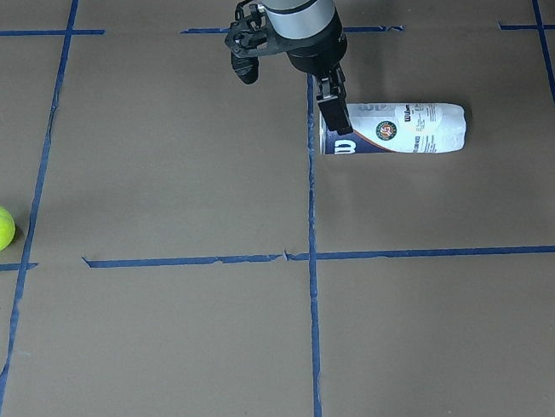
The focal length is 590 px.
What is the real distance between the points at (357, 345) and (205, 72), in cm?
49.3
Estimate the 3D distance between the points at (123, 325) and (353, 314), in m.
0.31
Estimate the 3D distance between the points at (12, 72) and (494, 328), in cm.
83.4
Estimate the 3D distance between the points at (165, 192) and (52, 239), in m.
0.17
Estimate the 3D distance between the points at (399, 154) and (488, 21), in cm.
31.1
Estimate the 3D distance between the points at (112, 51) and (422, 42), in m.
0.51
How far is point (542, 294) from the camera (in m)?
0.82
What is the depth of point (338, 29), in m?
0.68
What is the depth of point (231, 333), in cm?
78.7
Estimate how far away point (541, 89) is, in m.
0.96
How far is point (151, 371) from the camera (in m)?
0.76
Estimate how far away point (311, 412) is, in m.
0.75
